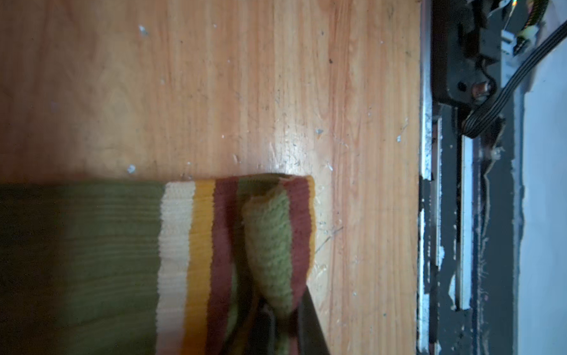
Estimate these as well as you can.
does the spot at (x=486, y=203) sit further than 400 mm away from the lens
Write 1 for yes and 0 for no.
0
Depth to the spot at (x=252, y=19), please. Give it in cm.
Around 10.1 cm.
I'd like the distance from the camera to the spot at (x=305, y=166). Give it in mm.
Around 112 mm.
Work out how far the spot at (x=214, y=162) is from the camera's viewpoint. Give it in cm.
Around 9.5 cm.
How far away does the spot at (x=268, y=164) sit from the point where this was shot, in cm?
Around 10.4 cm.
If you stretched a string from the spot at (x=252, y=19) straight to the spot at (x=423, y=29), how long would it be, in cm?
Around 12.1 cm.
